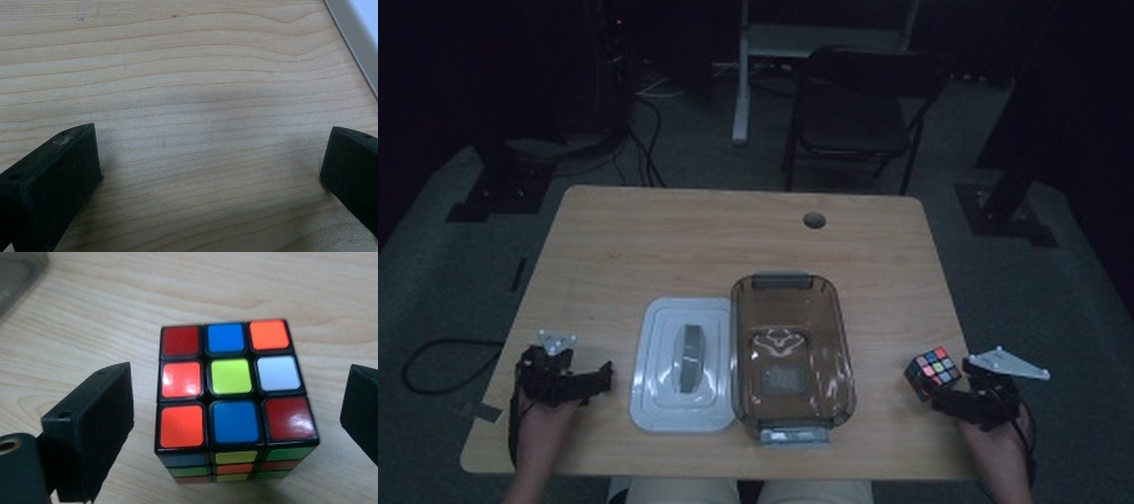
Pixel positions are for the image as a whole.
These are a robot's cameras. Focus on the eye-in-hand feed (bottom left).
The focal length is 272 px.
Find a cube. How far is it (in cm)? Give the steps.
Position in the image: (233, 398)
Edges: (157, 404), (307, 397)
Size in the image = sqrt((307 - 157)^2 + (404 - 397)^2) = 150 px
True size ≈ 5.5 cm
Distance from the camera = focal length * true size / size in the image = 272 * 5.5 / 150 = 10.0 cm
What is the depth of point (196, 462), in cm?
10.2
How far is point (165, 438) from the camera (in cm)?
8.5
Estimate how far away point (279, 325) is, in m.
0.107
